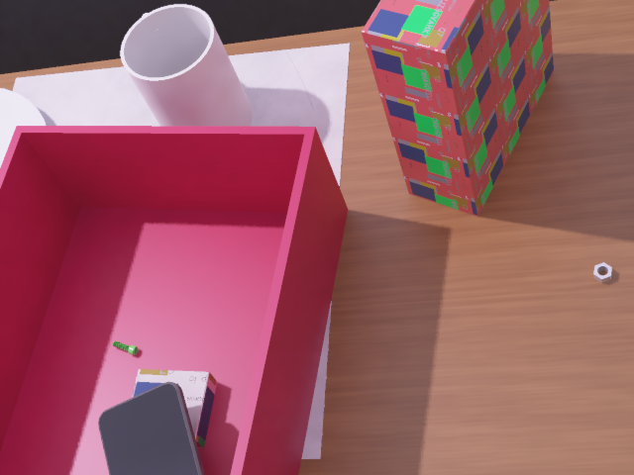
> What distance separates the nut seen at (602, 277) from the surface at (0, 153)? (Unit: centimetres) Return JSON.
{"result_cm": 58.1}
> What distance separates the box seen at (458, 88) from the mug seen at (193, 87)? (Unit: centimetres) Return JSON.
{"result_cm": 25.4}
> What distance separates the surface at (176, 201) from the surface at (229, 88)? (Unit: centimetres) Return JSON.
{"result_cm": 10.9}
